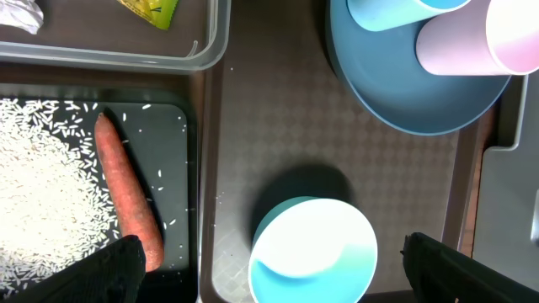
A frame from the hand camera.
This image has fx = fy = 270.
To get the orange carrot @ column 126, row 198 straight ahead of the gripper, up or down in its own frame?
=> down
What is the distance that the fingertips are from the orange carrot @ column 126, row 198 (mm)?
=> around 166mm
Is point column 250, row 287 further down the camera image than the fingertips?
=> yes
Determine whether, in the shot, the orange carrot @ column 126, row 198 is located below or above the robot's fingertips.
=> above
